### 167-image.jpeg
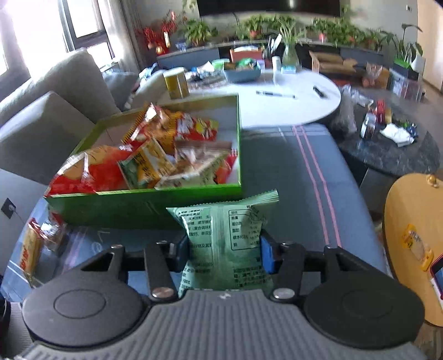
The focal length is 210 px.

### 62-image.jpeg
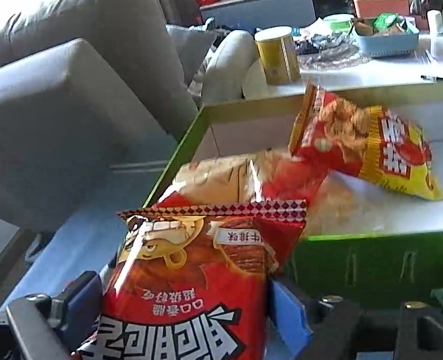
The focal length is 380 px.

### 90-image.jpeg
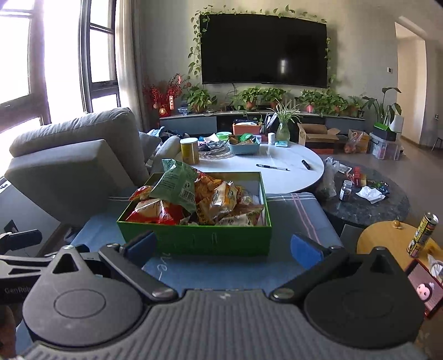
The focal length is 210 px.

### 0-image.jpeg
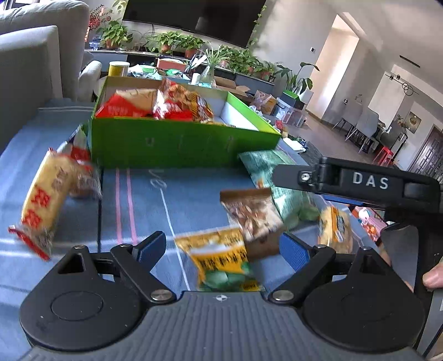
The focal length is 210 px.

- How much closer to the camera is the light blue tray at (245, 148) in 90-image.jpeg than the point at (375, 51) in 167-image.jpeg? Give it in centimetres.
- 43.8 cm
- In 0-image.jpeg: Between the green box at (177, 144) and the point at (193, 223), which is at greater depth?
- The green box at (177, 144)
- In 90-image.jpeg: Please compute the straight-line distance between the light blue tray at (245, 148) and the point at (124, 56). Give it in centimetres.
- 162.5 cm
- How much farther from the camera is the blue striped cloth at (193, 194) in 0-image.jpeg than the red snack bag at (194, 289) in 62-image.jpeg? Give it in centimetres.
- 9.1 cm
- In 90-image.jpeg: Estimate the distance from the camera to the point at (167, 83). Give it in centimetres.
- 199.6 cm
